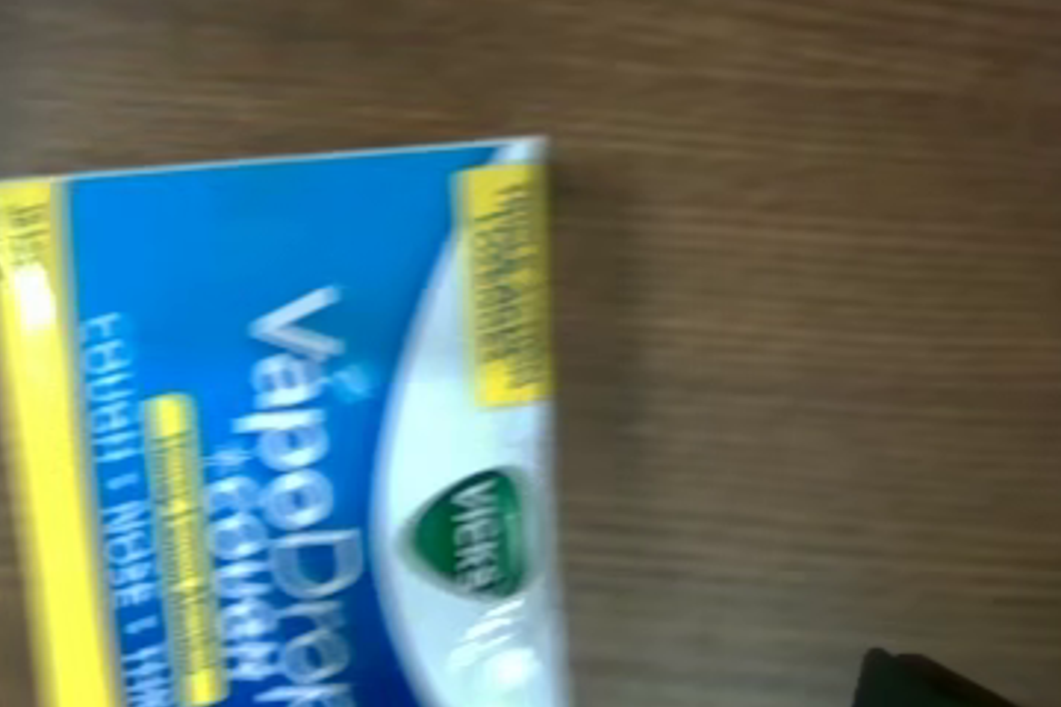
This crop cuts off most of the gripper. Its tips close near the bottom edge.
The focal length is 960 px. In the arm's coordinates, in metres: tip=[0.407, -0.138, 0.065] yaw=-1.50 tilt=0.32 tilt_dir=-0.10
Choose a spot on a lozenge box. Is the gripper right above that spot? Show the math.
Lozenge box: pixel (272, 328)
Going straight down, the gripper lands at: (401, 550)
Gap right in the picture ≈ -0.018 m
Gap up in the picture ≈ 0.032 m
Picture right, in the arm's axes = (cos(yaw), sin(yaw)) = (cos(-1.50), sin(-1.50)) = (0.071, -0.997)
Picture up, in the arm's axes = (-sin(yaw), cos(yaw)) = (0.997, 0.071)
Move = gap right × picture right + gap up × picture up = -0.018 × (0.071, -0.997) + 0.032 × (0.997, 0.071) = (0.031, 0.020) m
Goal = tip + move = (0.407, -0.138) + (0.031, 0.020) = (0.438, -0.118) m
Length of the move = √(0.031² + 0.020²) = 0.037 m
Lined up (within 0.02 m)? 0.037 ≥ 0.02, so no
